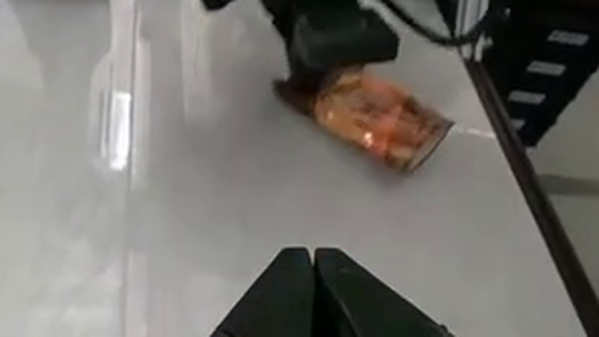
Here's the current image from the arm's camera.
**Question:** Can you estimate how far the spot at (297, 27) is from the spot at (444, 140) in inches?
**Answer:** 6.9 inches

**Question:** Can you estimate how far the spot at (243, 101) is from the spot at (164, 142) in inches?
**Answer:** 2.9 inches

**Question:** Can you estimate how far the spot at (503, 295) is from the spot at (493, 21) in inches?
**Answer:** 14.5 inches

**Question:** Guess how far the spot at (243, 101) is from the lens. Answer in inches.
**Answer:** 18.4 inches

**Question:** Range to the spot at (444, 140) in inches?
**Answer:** 19.8 inches

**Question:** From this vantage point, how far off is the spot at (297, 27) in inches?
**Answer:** 15.1 inches

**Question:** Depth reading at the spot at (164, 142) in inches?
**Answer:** 16.6 inches

